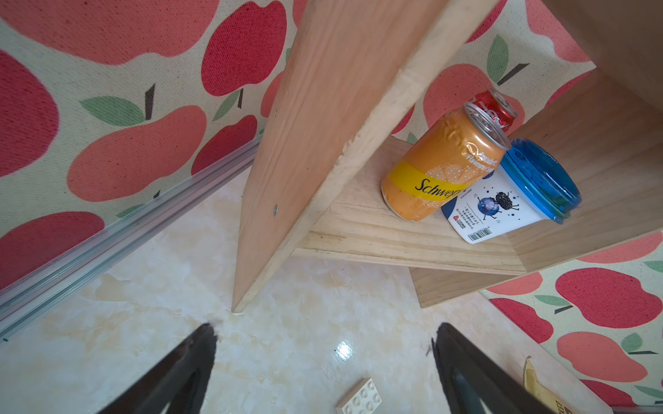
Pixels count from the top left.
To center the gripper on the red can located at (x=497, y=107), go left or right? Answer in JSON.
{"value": "right"}
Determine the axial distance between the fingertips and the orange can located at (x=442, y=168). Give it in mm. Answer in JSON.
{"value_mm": 140}
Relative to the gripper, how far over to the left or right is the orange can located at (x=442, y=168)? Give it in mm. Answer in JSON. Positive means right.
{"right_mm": 105}
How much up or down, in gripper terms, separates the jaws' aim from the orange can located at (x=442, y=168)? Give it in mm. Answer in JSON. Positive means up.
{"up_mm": 18}
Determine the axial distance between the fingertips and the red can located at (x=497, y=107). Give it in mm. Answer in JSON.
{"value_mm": 269}
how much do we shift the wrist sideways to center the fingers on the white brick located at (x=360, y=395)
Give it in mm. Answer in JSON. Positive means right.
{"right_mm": 48}
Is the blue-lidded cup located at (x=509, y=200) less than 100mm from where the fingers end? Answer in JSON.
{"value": false}
